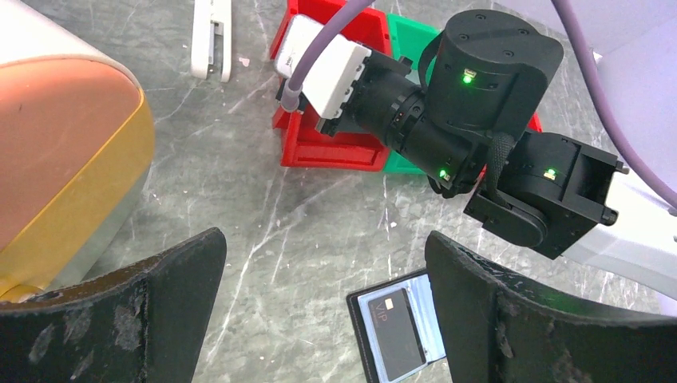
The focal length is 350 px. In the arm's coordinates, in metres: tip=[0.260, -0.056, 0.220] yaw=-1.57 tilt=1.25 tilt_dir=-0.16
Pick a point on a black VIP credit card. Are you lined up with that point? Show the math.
Black VIP credit card: at (396, 330)
Where the gripper would land if lowered vertically: (234, 273)
Error right in the image ≈ 0.178 m
Error up in the image ≈ -0.054 m
Image right, in the arm's axes = (cos(yaw), sin(yaw)) = (cos(-1.57), sin(-1.57)) = (0.001, -1.000)
Image up, in the arm's axes = (-sin(yaw), cos(yaw)) = (1.000, 0.001)
Move = error right × image right + error up × image up = 0.178 × (0.001, -1.000) + (-0.054) × (1.000, 0.001) = (-0.054, -0.178) m
Target = tip + move = (0.260, -0.056) + (-0.054, -0.178) = (0.206, -0.234) m
Distance to move = √((-0.054)² + (-0.178)²) = 0.186 m
Lined up (within 0.02 m)? 0.186 ≥ 0.02, so no
